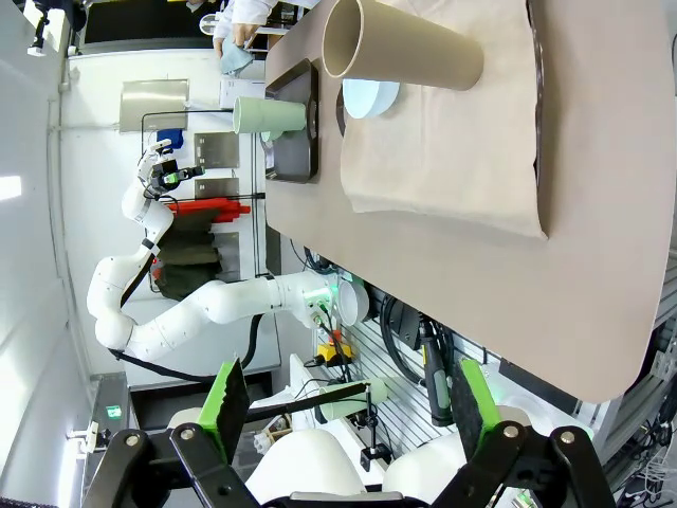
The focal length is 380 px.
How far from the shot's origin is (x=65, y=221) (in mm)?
3641

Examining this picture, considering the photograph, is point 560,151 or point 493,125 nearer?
point 560,151

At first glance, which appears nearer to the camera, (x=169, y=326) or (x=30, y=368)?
(x=169, y=326)

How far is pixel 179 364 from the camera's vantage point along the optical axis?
4249 millimetres

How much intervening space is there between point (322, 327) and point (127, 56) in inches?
167.61

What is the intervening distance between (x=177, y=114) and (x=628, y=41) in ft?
14.916

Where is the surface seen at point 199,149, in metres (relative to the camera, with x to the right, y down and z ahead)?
(-1.640, -1.335, 4.129)

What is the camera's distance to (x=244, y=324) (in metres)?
4.579

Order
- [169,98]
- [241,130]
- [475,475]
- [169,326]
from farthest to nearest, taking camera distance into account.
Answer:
[169,98]
[169,326]
[241,130]
[475,475]

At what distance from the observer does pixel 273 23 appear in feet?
9.316

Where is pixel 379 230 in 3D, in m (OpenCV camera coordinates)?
(0.064, -0.056, 0.622)

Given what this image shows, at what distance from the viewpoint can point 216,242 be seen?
4.423 m

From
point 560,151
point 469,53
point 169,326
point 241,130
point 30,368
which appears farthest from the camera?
point 30,368

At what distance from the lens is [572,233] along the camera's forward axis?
304 mm

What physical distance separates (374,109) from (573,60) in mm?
280

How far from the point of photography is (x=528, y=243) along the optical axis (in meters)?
0.355

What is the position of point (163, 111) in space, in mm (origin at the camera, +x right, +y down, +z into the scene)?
(-2032, -1756, 3845)

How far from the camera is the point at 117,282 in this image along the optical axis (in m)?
1.037

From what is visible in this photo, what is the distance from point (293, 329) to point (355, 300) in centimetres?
317.1

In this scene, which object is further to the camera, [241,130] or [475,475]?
[241,130]

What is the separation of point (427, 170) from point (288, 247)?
3.577 m

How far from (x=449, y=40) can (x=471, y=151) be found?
0.126 meters

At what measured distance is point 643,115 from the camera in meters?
0.217
